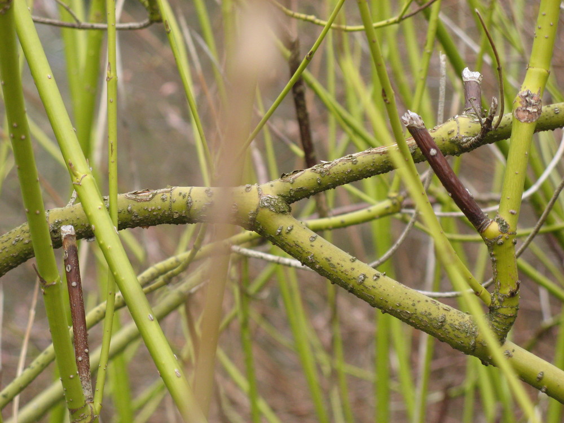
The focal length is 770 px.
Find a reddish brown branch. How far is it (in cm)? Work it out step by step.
Location: (76, 308)
Opposite edges: (66, 225), (88, 401)
Span in pixels = sqrt((88 - 66)^2 + (401 - 225)^2) = 177 px
Real span ≈ 9.4 cm
Distance = focal length * real span / span in pixels = 770 * 9.4 / 177 = 40.9 cm
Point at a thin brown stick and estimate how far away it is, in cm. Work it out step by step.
Location: (304, 120)
Opposite edges: (287, 34), (321, 216)
Span in pixels = sqrt((321 - 287)^2 + (216 - 34)^2) = 185 px
Real span ≈ 16.7 cm
Distance = focal length * real span / span in pixels = 770 * 16.7 / 185 = 69.5 cm
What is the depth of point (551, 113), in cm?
44.5
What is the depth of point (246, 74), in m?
0.305
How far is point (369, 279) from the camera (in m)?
0.430
